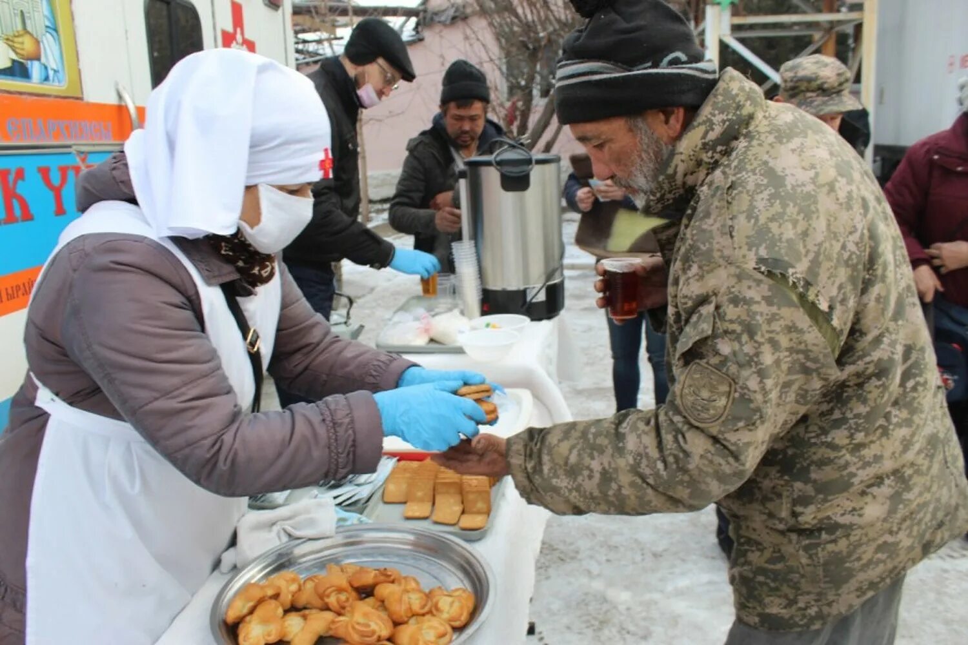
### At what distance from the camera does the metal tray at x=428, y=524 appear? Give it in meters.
1.97

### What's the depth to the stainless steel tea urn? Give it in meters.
3.01

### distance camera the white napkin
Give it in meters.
1.92

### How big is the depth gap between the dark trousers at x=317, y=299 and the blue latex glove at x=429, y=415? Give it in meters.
1.41

